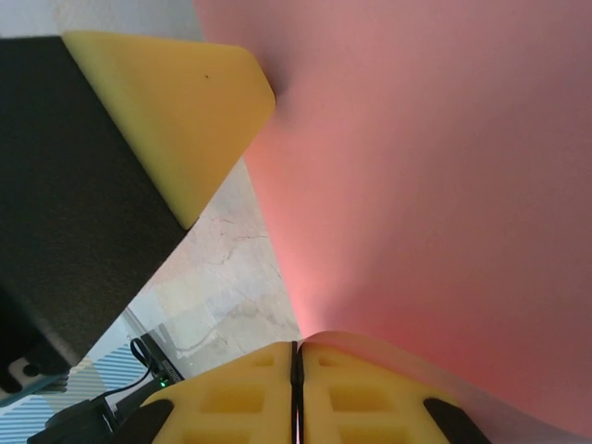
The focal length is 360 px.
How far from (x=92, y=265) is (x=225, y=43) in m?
0.07

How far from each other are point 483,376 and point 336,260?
0.04 m

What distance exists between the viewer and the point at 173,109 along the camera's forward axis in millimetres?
64

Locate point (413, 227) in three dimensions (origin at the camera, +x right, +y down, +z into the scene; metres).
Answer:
(0.025, 0.001, 0.075)

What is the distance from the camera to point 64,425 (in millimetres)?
339

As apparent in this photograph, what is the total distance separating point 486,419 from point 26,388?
0.09m

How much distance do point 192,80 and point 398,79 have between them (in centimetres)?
3.8

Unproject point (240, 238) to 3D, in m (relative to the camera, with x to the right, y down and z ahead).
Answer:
(-0.020, 0.006, 0.142)

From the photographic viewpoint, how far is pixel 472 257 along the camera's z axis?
6.7cm

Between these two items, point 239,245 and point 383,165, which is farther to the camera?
point 239,245

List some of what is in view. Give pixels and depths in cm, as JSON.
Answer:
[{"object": "paper", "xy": [435, 185], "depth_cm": 6.8}]

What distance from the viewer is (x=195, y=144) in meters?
0.07

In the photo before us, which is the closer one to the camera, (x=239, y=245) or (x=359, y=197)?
(x=359, y=197)

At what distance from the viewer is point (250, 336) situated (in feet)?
0.58

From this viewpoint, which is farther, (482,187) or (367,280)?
(367,280)

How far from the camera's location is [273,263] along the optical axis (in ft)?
0.42

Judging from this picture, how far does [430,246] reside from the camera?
0.241ft

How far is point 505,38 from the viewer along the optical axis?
0.05 metres
